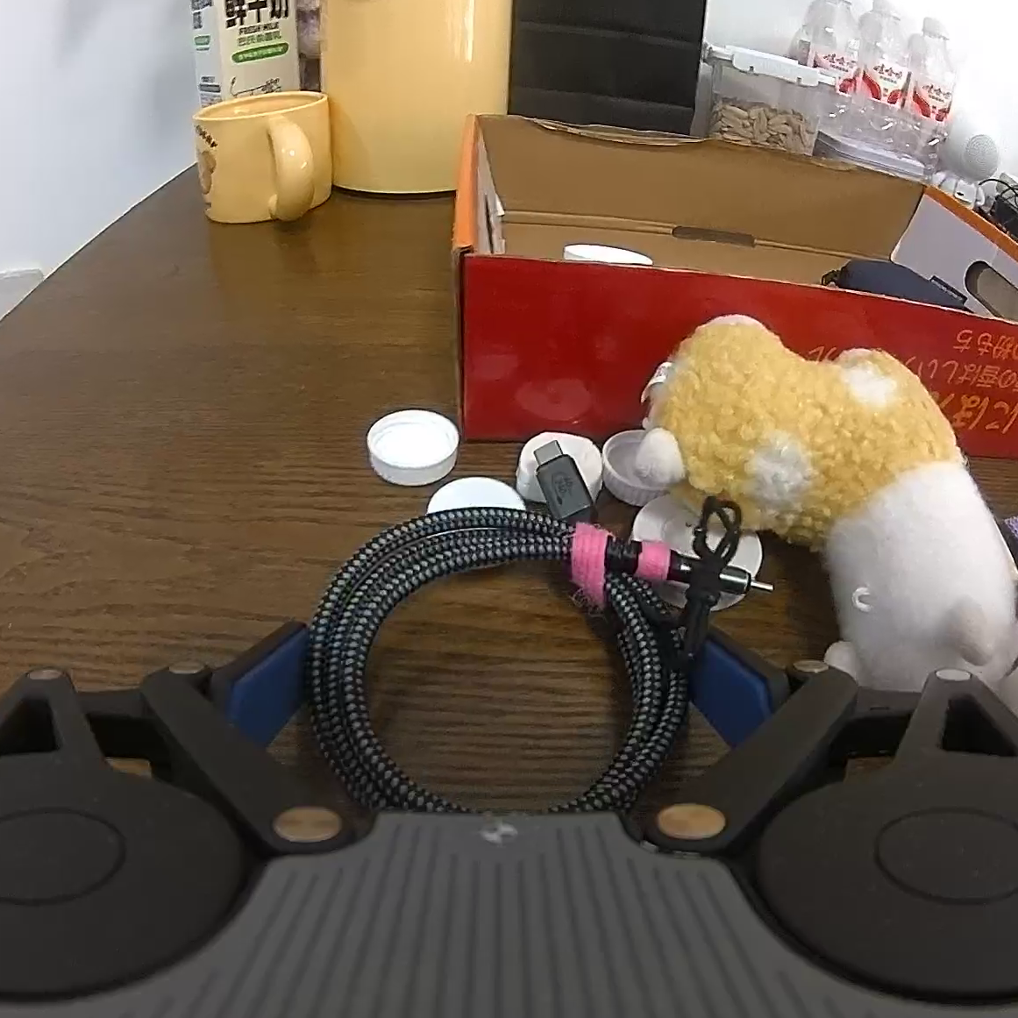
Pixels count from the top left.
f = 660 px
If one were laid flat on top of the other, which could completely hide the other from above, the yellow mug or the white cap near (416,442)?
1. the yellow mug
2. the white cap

1

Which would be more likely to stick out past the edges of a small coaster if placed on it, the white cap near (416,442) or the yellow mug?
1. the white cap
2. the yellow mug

2

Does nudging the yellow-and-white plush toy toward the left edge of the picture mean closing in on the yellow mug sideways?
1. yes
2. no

1

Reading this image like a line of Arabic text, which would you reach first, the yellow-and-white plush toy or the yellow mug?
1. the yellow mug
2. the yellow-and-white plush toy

2

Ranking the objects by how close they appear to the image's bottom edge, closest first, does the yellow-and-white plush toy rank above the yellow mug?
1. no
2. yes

2

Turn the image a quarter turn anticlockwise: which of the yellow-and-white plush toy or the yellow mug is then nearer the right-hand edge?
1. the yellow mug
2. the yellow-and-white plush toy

2

